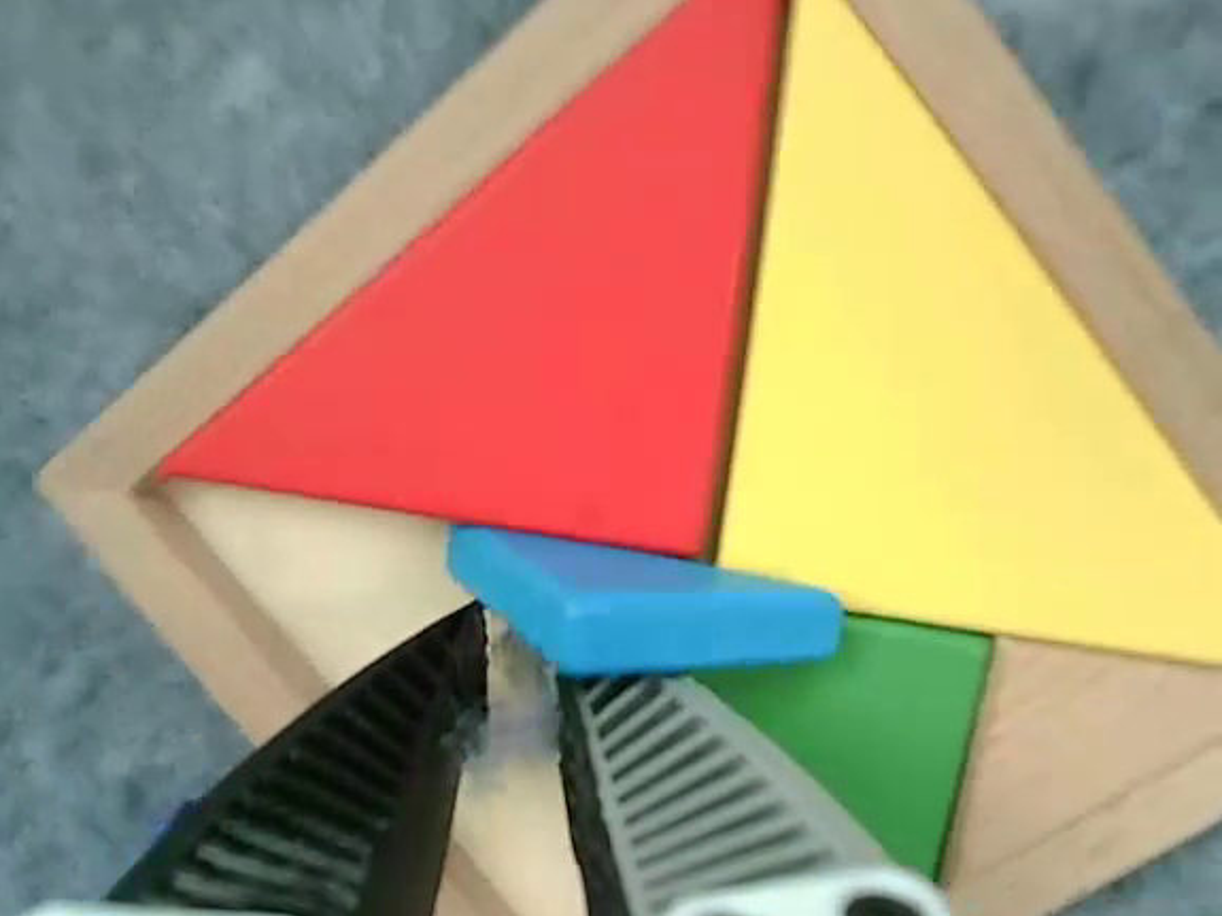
If this camera image were flipped horizontally once, which side of the yellow triangle at (951,464) would the red triangle at (530,375) be on: right or left?
=> right
If pixels are streamed from the bottom row upward, does the small light-blue triangle at (600,608) arrive before the red triangle at (530,375)?
=> yes
If the gripper ignored the item closer to the image's bottom edge, which of the small light-blue triangle at (600,608) or the yellow triangle at (951,464) would it pick?
=> the yellow triangle
Suppose another picture is butted against this photo's left edge. Is the yellow triangle at (951,464) nearer that shared border than the opposite edge?
=> no
